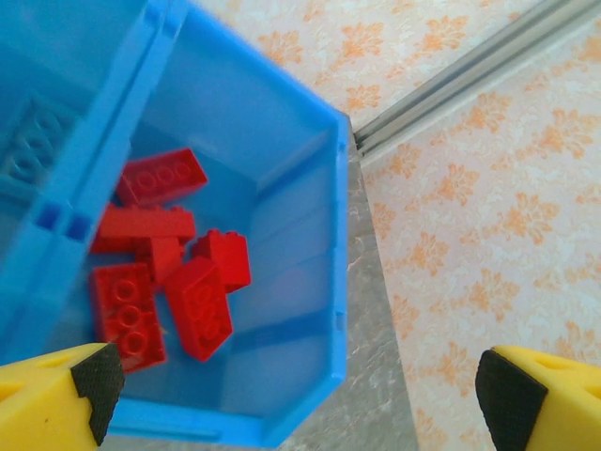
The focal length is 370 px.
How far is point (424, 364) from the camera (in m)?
0.454
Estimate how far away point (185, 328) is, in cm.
23.7
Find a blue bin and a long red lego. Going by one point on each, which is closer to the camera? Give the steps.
Blue bin: at (268, 141), depth: about 31.3 cm
Long red lego: at (122, 287), depth: about 22.5 cm
Depths: 22.5 < 31.3
Closer to the camera: long red lego
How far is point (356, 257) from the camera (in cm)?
43.0
